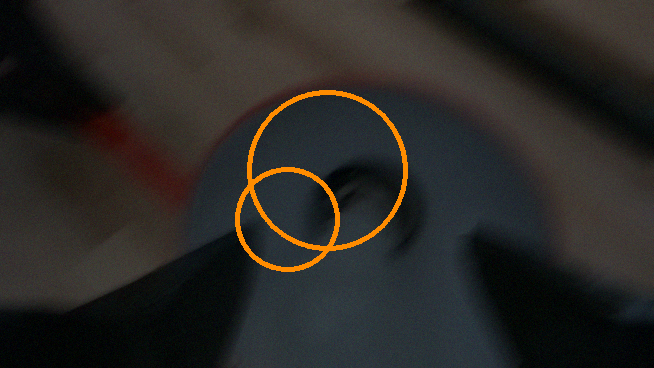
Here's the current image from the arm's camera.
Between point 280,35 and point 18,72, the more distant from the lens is point 280,35.
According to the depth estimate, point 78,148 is 23.9 centimetres from the camera.
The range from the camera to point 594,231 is 24.7 centimetres.
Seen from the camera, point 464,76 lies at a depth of 28.8 centimetres.
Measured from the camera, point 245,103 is 26.5 centimetres away.
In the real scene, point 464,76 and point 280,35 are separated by 16.7 centimetres, point to point.
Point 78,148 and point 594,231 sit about 38.7 centimetres from each other.
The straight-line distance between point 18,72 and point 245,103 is 13.7 centimetres.
